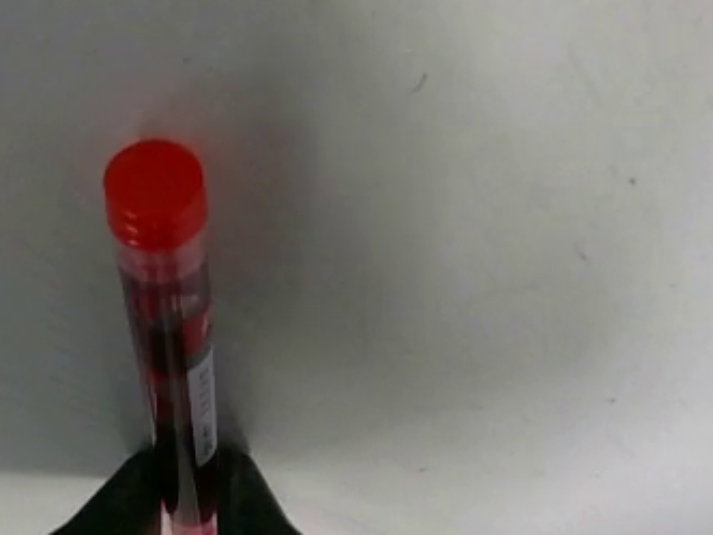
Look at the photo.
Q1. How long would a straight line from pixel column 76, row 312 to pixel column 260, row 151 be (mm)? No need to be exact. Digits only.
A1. 34

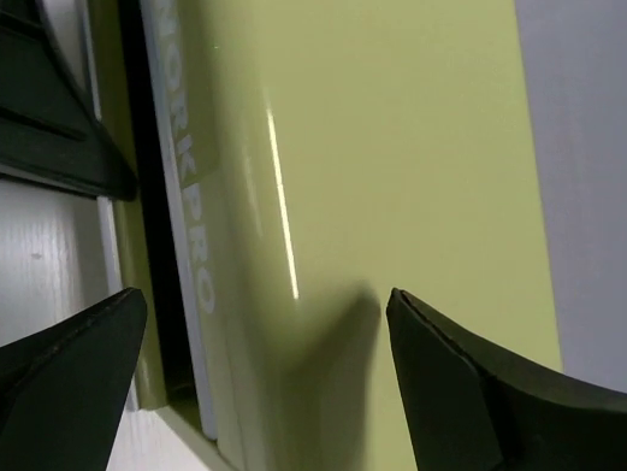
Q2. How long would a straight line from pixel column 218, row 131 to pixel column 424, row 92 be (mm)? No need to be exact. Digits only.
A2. 77

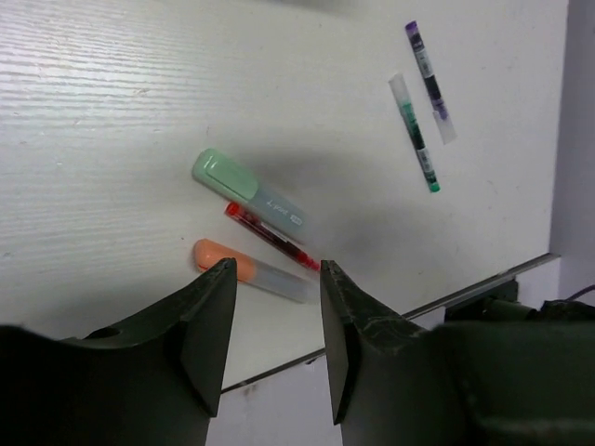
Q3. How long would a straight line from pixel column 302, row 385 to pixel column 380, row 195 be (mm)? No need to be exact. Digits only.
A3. 201

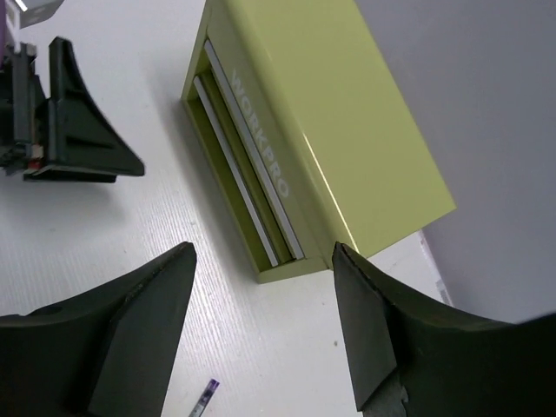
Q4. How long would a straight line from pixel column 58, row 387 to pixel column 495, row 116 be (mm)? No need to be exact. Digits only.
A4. 527

